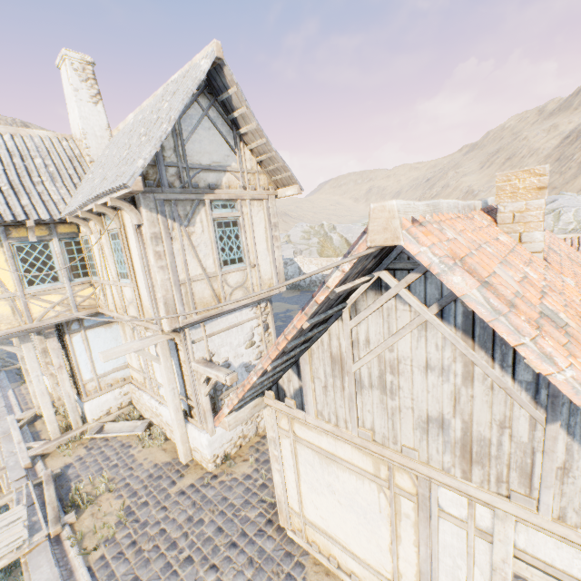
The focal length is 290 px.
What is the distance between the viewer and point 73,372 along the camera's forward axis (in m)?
9.69

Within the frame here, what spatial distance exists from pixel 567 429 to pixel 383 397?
1.64m

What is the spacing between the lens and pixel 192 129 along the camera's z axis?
271 inches

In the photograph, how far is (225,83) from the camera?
687 cm

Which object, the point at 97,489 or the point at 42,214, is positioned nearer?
the point at 97,489

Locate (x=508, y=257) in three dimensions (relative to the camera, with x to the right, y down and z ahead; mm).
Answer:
(2197, -333, 2924)

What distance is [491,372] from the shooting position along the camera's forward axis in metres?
2.68

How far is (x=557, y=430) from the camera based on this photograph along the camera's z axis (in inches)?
96.0

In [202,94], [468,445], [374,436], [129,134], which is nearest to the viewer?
[468,445]

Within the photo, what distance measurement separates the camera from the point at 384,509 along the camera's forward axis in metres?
4.09

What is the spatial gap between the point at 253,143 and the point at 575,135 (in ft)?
282

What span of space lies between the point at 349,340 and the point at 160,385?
7.61 m

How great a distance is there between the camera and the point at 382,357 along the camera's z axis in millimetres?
3434

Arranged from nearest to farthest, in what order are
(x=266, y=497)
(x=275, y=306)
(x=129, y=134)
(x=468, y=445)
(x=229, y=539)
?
(x=468, y=445), (x=229, y=539), (x=266, y=497), (x=129, y=134), (x=275, y=306)

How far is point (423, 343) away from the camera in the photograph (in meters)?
3.07

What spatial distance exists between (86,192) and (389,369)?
27.5 ft

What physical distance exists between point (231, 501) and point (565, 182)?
209ft

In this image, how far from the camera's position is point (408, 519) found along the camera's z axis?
3850 millimetres

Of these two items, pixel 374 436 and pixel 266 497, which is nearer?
pixel 374 436

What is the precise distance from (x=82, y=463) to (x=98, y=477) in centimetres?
103

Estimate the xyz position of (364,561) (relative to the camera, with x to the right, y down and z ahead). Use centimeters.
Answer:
(117, 429, 459)

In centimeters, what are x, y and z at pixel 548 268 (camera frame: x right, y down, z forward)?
(322, -28, 362)
